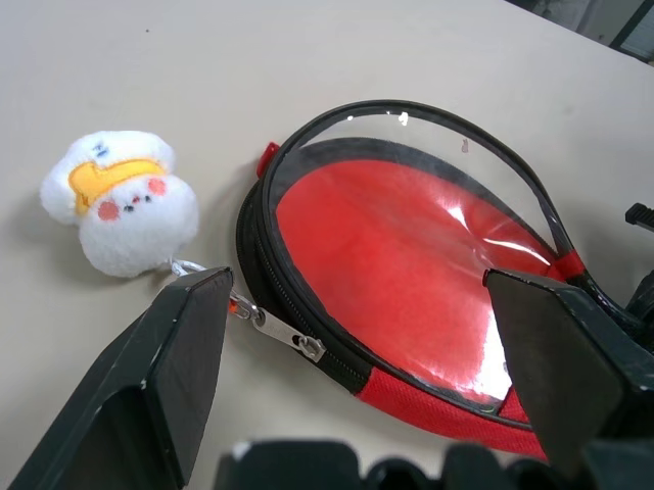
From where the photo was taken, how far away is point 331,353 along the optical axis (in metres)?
0.15

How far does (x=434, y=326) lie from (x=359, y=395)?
4.9cm

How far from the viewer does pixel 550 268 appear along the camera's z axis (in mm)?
217

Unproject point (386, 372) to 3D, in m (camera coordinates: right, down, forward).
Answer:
(0.021, 0.045, 0.145)

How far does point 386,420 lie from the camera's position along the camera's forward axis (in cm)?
16.3

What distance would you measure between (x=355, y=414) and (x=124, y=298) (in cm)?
10.6

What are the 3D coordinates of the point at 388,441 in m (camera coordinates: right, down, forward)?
(0.024, 0.076, 0.157)

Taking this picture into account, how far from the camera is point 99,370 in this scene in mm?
61

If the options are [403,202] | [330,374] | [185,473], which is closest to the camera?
[185,473]

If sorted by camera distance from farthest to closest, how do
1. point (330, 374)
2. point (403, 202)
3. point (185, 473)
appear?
point (403, 202), point (330, 374), point (185, 473)

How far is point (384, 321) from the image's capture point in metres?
0.17

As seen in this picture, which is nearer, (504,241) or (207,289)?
(207,289)

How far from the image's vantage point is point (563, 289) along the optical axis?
7.6cm

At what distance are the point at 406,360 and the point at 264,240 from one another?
0.249ft

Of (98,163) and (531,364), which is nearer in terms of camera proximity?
(531,364)

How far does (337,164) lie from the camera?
0.22 m

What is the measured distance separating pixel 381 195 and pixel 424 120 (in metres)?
0.07

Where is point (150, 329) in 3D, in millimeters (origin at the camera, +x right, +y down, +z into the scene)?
(-29, 14, 67)

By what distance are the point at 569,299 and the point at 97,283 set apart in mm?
169

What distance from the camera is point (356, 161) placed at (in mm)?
225

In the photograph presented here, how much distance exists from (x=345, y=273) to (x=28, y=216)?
0.473 ft

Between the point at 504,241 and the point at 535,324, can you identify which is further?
the point at 504,241

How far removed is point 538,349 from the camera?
0.08 m
